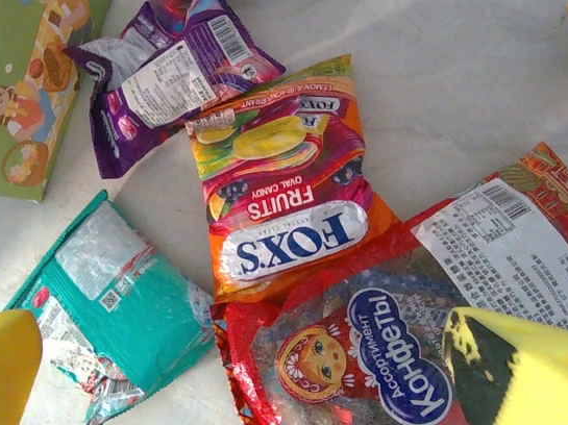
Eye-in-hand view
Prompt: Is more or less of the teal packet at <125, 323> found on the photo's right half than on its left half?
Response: less

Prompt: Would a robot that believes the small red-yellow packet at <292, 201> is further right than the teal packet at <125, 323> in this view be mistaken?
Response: no

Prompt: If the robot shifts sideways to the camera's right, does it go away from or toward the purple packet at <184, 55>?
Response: away from

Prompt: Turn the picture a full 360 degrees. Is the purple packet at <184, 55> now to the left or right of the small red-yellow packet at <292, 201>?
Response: left

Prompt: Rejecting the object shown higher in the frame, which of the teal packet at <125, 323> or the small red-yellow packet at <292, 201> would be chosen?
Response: the teal packet

